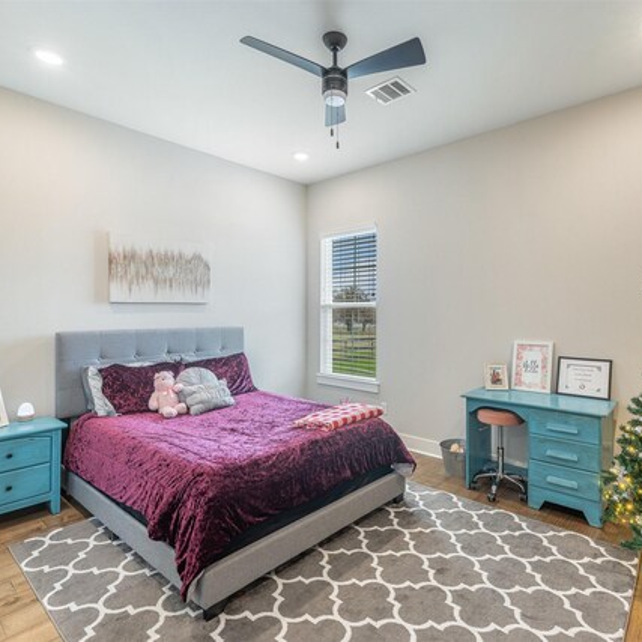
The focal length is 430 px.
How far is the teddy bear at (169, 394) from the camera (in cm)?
323.5
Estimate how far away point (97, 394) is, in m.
3.107
